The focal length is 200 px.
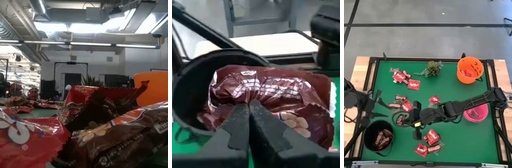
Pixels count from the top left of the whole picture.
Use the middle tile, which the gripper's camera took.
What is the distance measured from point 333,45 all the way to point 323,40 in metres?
0.021

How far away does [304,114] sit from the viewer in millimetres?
137

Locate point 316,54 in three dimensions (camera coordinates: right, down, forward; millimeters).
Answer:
(141, -71, 512)

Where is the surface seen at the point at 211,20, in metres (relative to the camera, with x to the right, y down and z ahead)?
(-0.480, -0.684, 2.170)

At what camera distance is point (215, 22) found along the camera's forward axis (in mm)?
2133

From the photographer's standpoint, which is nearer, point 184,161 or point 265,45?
point 184,161

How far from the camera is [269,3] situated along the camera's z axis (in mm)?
2110

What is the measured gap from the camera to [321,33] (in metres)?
0.422

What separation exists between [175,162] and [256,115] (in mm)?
57

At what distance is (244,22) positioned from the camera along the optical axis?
1.886 metres

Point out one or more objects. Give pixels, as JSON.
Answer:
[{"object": "brown candy bar", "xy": [274, 102]}]

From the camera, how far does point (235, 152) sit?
0.058 meters

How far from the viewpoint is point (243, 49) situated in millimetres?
372

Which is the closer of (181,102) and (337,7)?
(181,102)

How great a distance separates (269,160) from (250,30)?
1.961 metres

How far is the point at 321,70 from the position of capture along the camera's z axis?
19.54 inches

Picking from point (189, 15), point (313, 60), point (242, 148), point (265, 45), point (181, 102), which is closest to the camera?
point (242, 148)

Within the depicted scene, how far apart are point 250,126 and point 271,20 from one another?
6.146ft
